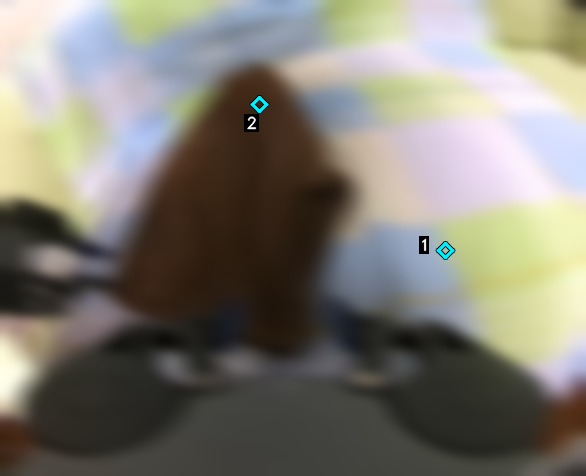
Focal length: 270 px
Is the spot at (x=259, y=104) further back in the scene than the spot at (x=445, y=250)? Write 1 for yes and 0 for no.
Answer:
1
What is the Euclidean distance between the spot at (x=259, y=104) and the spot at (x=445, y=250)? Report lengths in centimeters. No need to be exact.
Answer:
Roughly 28 cm
